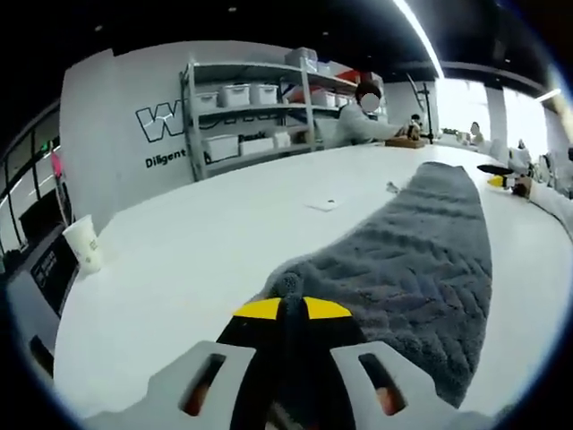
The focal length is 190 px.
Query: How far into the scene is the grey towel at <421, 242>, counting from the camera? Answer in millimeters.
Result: 156 millimeters
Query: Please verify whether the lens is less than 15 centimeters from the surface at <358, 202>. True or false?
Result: false
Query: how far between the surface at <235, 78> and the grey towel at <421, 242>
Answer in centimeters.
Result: 277.9 centimeters
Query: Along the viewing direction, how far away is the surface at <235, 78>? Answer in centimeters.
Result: 200.5 centimeters
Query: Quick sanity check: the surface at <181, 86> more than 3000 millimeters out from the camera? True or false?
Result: false
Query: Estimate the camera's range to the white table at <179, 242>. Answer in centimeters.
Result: 24.9 centimeters
